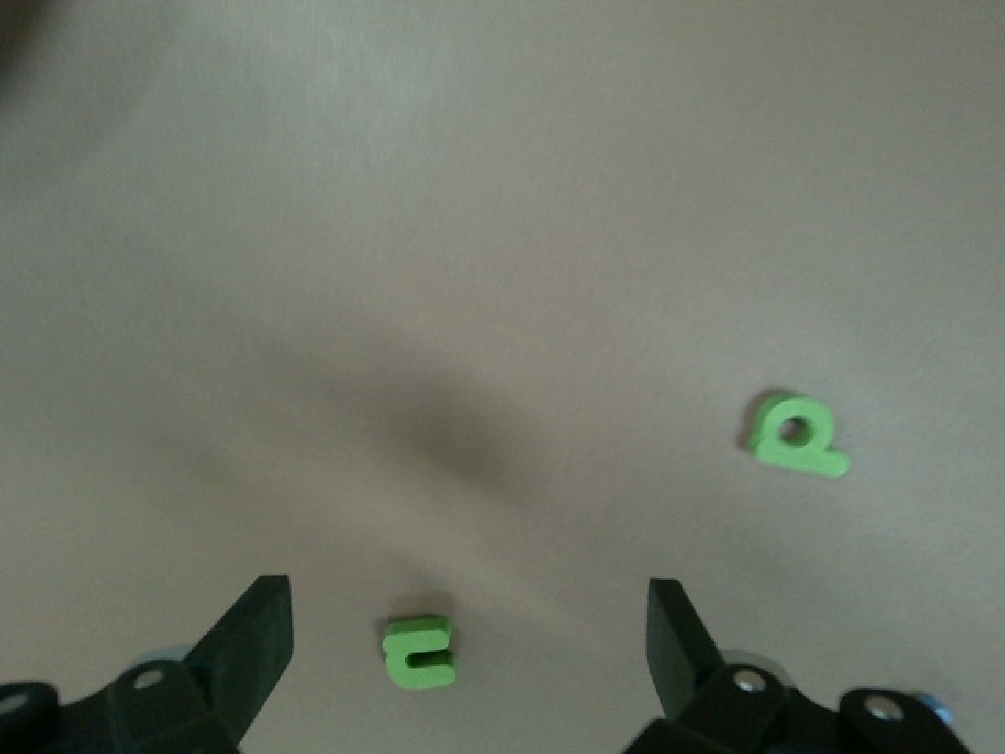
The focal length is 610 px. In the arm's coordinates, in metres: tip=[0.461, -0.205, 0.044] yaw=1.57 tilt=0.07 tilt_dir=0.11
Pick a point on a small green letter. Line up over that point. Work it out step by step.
Small green letter: at (804, 448)
Spot straight below the gripper: (477, 536)
Error right in the image ~ 0.110 m
Error up in the image ~ 0.033 m
Image right, in the arm's axes = (cos(yaw), sin(yaw)) = (cos(1.57), sin(1.57)) = (0.001, 1.000)
Image up, in the arm's axes = (-sin(yaw), cos(yaw)) = (-1.000, 0.001)
Move = error right * image right + error up * image up = 0.110 * (0.001, 1.000) + 0.033 * (-1.000, 0.001) = (-0.033, 0.110) m
New position = tip + move = (0.461, -0.205) + (-0.033, 0.110) = (0.428, -0.095) m
Distance to move = sqrt((-0.033)**2 + 0.110**2) = 0.115 m
Lined up before moving (within 0.02 m)? 0.115 >= 0.02, so no
